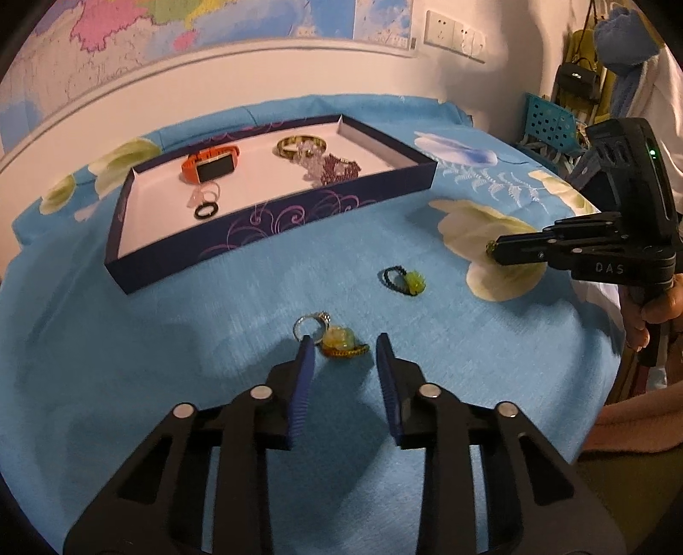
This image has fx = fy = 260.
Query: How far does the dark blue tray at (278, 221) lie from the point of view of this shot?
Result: 0.184 meters.
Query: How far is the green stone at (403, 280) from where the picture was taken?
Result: 0.170 meters.
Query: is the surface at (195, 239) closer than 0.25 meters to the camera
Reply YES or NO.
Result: YES.
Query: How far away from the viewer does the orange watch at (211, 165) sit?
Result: 0.229 meters.
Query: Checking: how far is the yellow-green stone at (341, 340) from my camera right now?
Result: 0.132 meters.
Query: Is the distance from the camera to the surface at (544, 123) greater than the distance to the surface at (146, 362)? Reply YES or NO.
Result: YES.
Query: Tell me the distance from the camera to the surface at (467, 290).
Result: 0.168 meters.
